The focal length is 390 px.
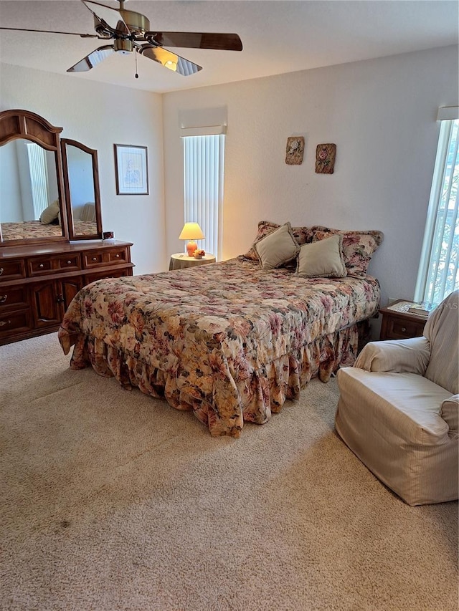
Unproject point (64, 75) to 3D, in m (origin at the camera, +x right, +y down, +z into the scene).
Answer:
(-1.74, -2.44, 4.13)

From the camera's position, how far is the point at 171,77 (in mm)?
4152

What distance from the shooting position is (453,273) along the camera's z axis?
3260 mm

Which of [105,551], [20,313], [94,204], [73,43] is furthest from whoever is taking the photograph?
[94,204]

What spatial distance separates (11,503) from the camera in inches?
73.6

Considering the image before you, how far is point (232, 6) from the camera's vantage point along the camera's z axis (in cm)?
241

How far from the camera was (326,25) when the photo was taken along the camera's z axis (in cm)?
266

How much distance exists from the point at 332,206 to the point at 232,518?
305cm

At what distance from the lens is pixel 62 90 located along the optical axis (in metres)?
4.16

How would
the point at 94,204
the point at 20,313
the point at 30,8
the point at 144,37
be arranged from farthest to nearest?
1. the point at 94,204
2. the point at 20,313
3. the point at 30,8
4. the point at 144,37

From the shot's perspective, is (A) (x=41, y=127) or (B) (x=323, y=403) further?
(A) (x=41, y=127)

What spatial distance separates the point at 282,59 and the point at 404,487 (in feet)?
11.3

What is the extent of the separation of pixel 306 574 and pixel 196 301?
1.70 metres

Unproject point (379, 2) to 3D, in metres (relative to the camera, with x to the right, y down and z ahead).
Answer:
(0.88, -1.79, 2.30)

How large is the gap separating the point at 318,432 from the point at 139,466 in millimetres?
1113

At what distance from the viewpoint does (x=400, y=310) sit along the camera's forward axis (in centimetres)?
314

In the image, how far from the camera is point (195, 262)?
455 cm

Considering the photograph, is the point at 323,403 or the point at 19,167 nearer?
the point at 323,403

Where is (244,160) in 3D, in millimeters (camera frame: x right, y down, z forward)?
(178, -1678, 4496)

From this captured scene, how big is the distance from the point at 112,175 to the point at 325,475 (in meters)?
4.19

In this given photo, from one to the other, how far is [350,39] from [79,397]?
130 inches

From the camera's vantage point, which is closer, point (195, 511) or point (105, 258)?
point (195, 511)

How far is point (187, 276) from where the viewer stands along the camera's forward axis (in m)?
3.50
